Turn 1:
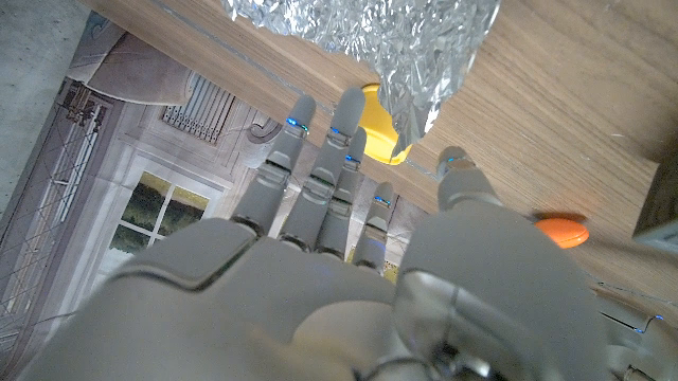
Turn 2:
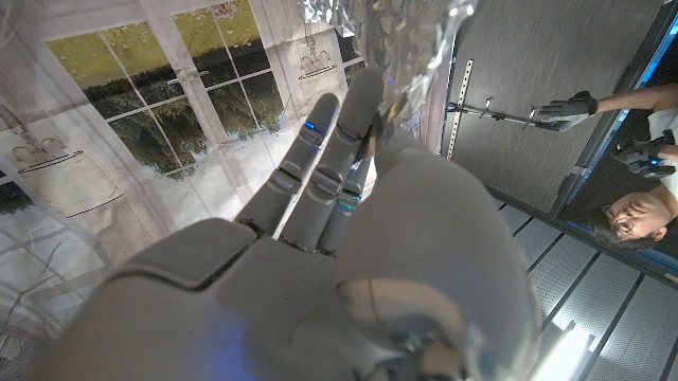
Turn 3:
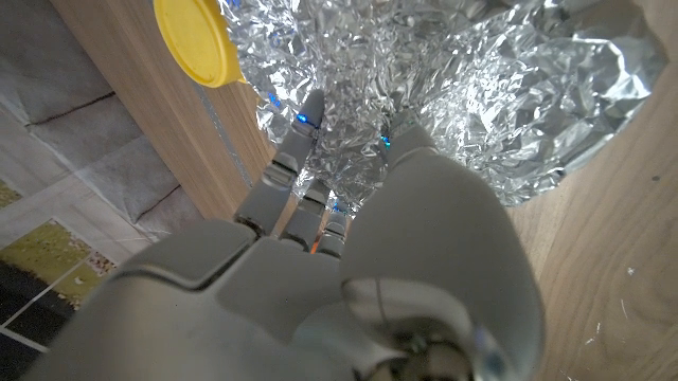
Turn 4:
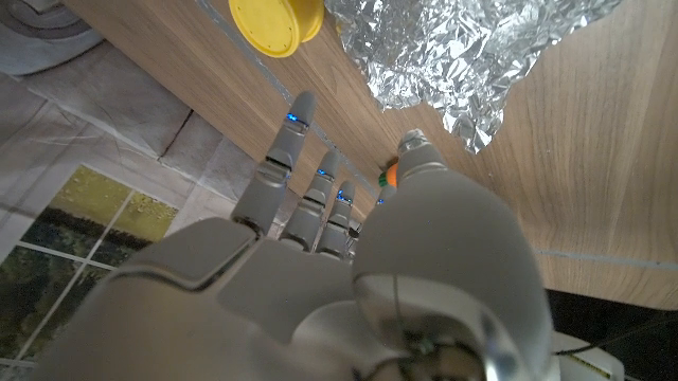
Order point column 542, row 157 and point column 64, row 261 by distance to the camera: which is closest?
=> That's point column 542, row 157.
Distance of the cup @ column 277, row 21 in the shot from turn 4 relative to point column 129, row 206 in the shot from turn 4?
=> Approximately 41.8 centimetres.
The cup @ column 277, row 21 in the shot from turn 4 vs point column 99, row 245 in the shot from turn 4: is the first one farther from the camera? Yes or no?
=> No.
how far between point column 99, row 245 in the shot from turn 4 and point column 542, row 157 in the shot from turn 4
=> Estimated: 66.4 centimetres.
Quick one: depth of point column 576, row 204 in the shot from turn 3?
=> Roughly 15.5 centimetres.
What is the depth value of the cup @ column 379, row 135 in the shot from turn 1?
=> Its depth is about 23.7 centimetres.
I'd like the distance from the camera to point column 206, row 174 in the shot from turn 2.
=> Its depth is about 56.7 centimetres.
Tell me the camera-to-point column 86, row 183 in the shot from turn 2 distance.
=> Around 49.3 centimetres.
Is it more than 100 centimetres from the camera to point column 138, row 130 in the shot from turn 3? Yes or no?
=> No.
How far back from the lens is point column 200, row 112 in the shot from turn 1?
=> It's about 58.0 centimetres away.
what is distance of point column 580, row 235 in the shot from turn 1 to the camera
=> The camera is 27.5 centimetres from point column 580, row 235 in the shot from turn 1.
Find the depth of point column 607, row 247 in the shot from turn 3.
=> Roughly 16.0 centimetres from the viewpoint.
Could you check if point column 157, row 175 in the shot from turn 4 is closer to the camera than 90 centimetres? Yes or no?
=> Yes.
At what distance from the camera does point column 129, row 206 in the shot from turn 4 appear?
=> It's 42.2 centimetres away.
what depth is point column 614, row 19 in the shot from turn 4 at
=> I'd estimate 16.8 centimetres.
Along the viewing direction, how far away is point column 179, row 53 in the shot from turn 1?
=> Roughly 47.1 centimetres from the viewpoint.
